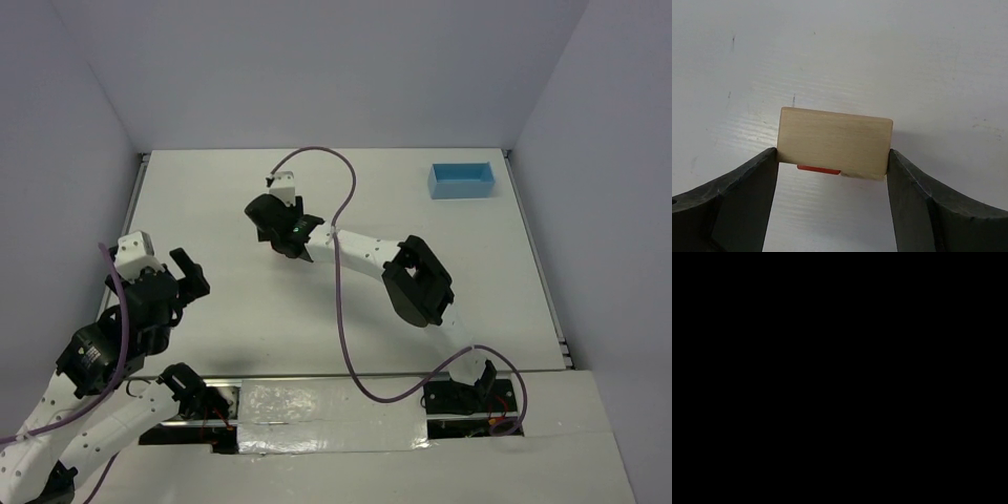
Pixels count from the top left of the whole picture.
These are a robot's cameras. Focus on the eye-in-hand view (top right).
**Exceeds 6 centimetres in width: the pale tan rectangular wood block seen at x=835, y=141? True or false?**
False

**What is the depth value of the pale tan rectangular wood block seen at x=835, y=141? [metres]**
Roughly 0.140 metres.

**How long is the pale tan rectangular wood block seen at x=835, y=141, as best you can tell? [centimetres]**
close to 5.9 centimetres

